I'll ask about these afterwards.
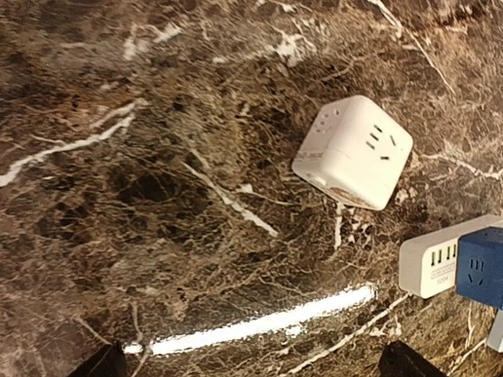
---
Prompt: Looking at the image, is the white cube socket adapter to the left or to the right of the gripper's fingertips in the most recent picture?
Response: Right.

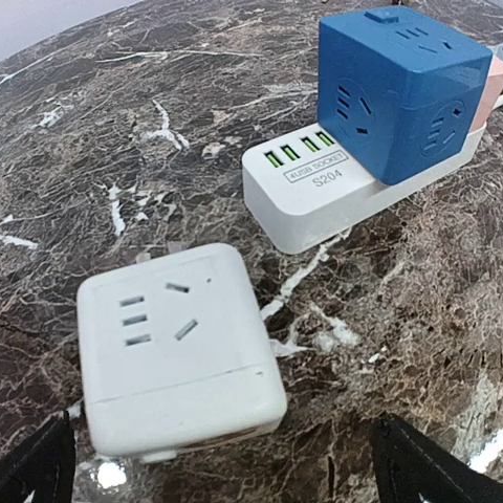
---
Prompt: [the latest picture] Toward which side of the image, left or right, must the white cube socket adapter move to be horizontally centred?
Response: Right.

